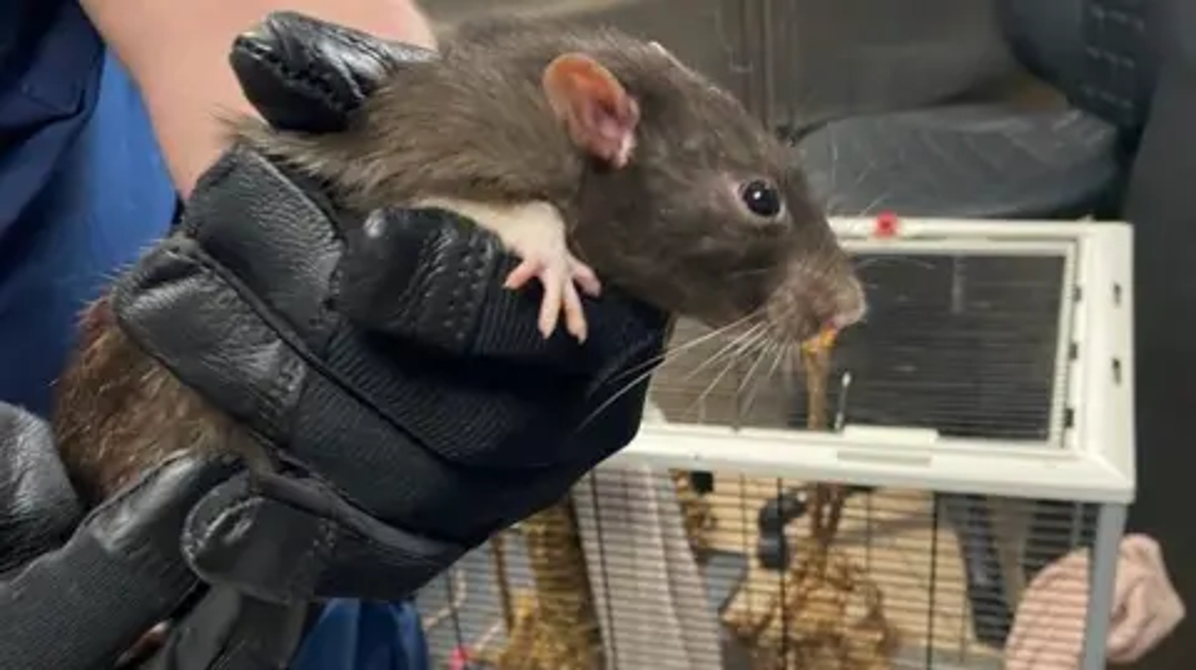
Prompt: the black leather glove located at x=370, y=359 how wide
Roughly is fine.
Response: 12 cm

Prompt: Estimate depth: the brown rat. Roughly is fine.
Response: 67 cm

